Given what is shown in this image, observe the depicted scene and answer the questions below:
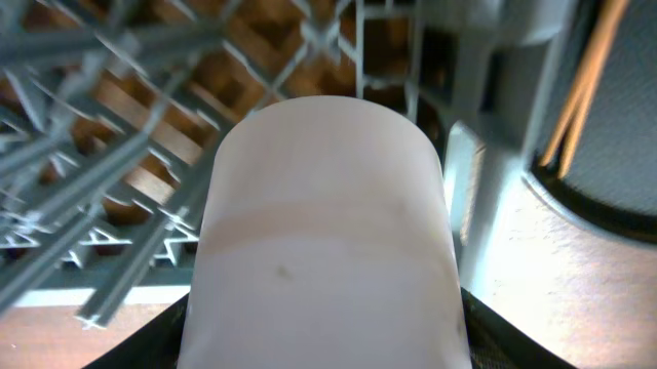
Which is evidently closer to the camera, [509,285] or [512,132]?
[512,132]

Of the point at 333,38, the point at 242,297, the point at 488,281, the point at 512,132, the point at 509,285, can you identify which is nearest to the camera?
the point at 242,297

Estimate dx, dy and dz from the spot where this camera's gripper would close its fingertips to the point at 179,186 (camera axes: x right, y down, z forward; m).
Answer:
(-0.055, -0.033, 0.028)

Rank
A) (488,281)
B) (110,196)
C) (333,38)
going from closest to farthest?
(488,281)
(333,38)
(110,196)

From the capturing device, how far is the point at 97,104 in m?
0.172

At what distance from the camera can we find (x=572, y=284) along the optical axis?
257 mm

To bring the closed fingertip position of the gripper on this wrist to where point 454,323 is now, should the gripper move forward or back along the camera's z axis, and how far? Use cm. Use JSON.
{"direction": "back", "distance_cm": 2.6}

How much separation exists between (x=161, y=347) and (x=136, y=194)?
0.160m

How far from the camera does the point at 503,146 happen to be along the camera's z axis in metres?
0.097

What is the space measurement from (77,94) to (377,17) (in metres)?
0.154

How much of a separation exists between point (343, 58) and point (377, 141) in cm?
10.4

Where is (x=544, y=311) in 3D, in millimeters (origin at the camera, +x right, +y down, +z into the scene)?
(178, 104, 273)

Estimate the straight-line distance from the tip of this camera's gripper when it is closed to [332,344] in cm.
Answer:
3.8

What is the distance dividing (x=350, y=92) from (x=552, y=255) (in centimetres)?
19.4

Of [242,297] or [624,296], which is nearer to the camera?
[242,297]

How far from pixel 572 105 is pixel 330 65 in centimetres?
13.5

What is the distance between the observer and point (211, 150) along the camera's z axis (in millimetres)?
147

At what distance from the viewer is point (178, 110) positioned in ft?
0.590

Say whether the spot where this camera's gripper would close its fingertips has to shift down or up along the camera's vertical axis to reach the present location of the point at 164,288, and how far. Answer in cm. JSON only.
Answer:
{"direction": "down", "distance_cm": 3.6}

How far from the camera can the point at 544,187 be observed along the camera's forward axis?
194 millimetres

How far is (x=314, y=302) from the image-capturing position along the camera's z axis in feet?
0.197

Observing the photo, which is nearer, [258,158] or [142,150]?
[258,158]

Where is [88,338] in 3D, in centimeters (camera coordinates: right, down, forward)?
(-21.2, 13.6, 29.1)

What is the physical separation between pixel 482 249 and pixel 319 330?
0.074 meters

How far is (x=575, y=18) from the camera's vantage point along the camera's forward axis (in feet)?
0.526

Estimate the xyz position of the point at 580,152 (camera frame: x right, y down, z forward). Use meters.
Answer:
(0.150, -0.020, 0.197)

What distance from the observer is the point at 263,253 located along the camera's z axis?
65 mm
